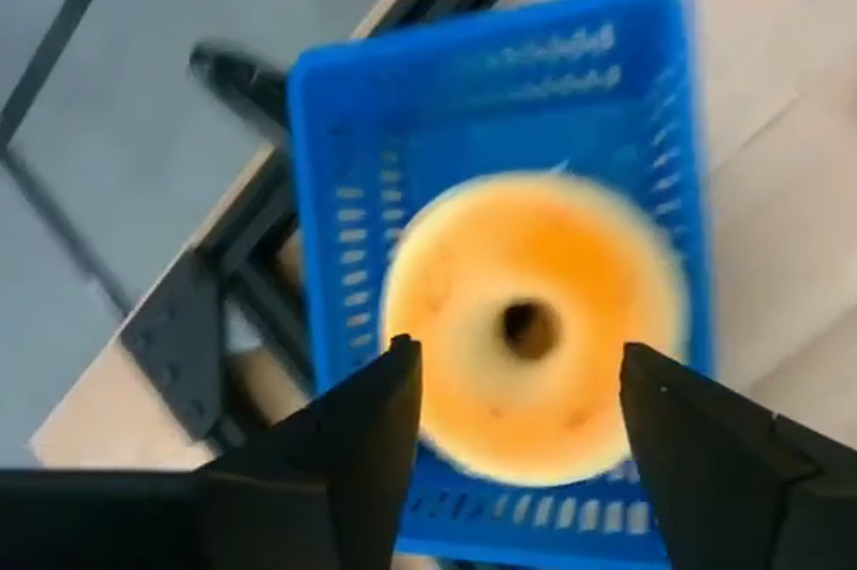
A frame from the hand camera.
Q: So is the blue basket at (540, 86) left of the fingers, or right of them? Answer in a sentence.
A: For the blue basket, it's right.
Q: What's the hand-relative offset to the donut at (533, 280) (cm)? Roughly is fine. Reply in plain English.
A: To get to the donut: 1 centimetre right, 0 centimetres up and 3 centimetres forward.
Q: Robot self-check: advance 16 centimetres in gripper direction; still short of the blue basket? True or false?
A: false
